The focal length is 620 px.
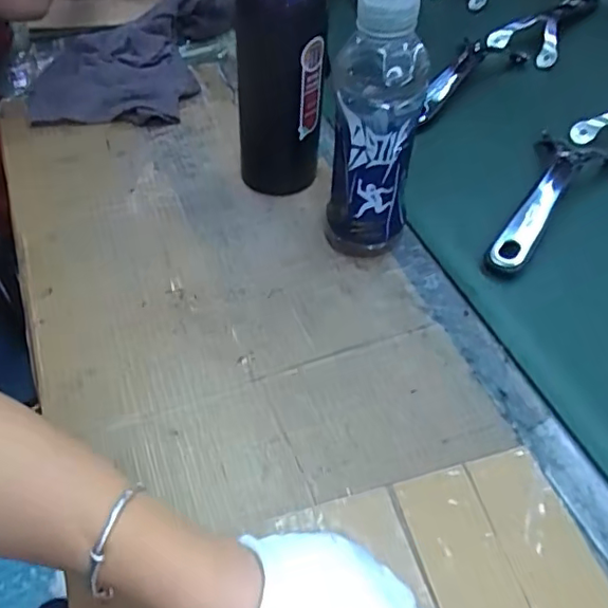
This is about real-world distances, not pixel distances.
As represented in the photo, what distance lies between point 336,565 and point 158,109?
528mm

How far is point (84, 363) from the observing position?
18.90 inches

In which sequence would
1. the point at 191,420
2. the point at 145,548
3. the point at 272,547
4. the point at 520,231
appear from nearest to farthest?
the point at 145,548, the point at 272,547, the point at 191,420, the point at 520,231

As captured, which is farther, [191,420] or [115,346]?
[115,346]

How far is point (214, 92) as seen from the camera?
741mm

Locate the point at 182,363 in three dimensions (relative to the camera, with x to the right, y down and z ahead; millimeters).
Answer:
(-96, 46, 478)

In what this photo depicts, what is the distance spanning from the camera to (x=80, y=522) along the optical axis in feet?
0.987

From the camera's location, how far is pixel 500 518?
40.6 centimetres

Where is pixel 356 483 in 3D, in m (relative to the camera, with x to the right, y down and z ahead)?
(0.034, 0.120, 0.421)

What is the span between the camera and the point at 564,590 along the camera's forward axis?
0.382 metres

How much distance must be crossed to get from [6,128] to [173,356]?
0.403 metres

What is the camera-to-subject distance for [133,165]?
0.650m

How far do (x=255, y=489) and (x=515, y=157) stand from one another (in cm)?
47.7

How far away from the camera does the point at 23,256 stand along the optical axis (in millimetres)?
548

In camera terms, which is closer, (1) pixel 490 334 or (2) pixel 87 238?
(1) pixel 490 334

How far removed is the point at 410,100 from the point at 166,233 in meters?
0.266

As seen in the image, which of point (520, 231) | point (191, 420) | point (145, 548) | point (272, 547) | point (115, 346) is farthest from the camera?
point (520, 231)

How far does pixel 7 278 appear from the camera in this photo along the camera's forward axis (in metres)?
0.924

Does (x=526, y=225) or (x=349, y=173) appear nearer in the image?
(x=349, y=173)

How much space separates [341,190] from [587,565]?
31.3cm

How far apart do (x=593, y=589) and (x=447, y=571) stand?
0.273ft

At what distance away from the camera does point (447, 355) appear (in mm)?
493

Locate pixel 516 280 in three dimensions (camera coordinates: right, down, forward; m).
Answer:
(0.180, -0.020, 0.544)
